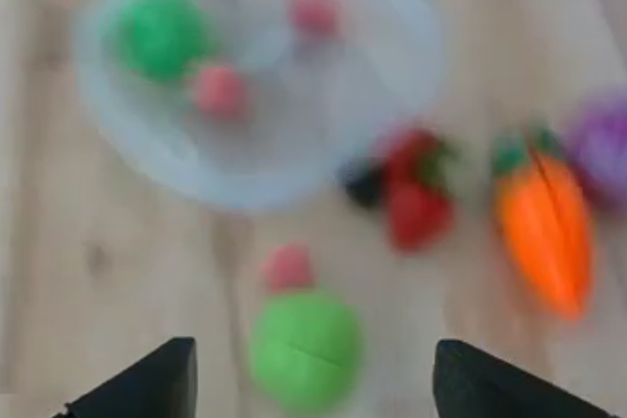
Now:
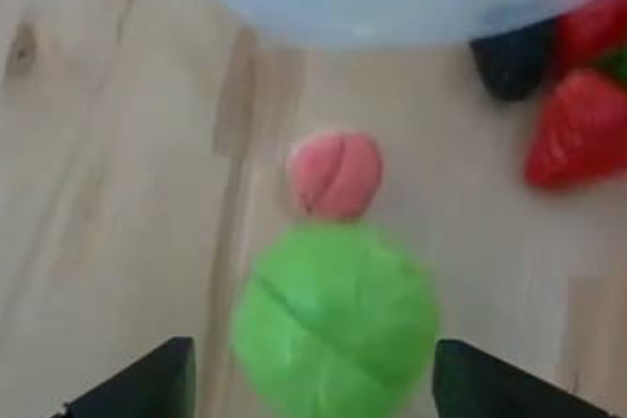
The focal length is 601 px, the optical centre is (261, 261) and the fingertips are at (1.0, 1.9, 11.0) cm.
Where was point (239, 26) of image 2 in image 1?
[213, 216]
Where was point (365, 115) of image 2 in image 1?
[297, 240]
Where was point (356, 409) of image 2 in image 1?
[322, 378]
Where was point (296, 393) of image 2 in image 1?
[290, 379]
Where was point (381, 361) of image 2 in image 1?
[329, 351]
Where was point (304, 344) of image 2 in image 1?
[289, 354]
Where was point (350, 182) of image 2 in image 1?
[293, 270]
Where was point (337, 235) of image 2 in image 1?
[297, 297]
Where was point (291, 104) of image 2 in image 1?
[252, 245]
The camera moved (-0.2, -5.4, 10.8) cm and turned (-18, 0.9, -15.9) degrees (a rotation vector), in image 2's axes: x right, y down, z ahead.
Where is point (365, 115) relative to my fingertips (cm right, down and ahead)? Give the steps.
Same point in image 1: (297, 240)
Lens distortion: small
With the camera's turn undone = (297, 240) rotated by (18, -0.9, 15.9) degrees = (321, 55)
Shift in y = 55 - 115 = -60 px
Pixels from centre = 55 - 261 = -206 px
Depth = (focal length · move down - pixels from centre · move ahead) / shift = (601 · (-5.4) - (-206) · 10.8) / (-60) = (-3245.4 - (-2224.8)) / (-60) = -1020.6 / (-60) = 17.0 cm
Right of the camera = (x - centre x) · depth / focal length = (365 - 261) · 17.0 / 601 = 2.9 cm
Down from the camera = (y - centre y) · depth / focal length = (115 - 261) · 17.0 / 601 = -4.1 cm
From the fingertips = (right, down, depth) - fingertips = (2.9, -4.1, 17.0) - (1.0, 1.9, 11.0) = (1.9, -6.0, 6.0) cm
If I closed now, would that point be between the fingertips? no
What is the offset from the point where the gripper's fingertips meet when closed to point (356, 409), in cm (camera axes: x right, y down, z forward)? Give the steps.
Same point in image 1: (322, 378)
Lens distortion: small
With the camera's turn undone = (322, 378) rotated by (18, -0.9, 15.9) degrees = (304, 201)
Shift in y = 201 - 409 = -208 px
Pixels from centre = 201 - 261 = -60 px
Depth = (focal length · move down - pixels from centre · move ahead) / shift = (601 · (-5.4) - (-60) · 10.8) / (-208) = (-3245.4 - (-648)) / (-208) = -2597.4 / (-208) = 12.5 cm
Right of the camera = (x - centre x) · depth / focal length = (356 - 261) · 12.5 / 601 = 2.0 cm
Down from the camera = (y - centre y) · depth / focal length = (409 - 261) · 12.5 / 601 = 3.1 cm
From the fingertips = (right, down, depth) - fingertips = (2.0, 3.1, 12.5) - (1.0, 1.9, 11.0) = (1.0, 1.2, 1.5) cm
If I closed now, would that point be between the fingertips? maybe
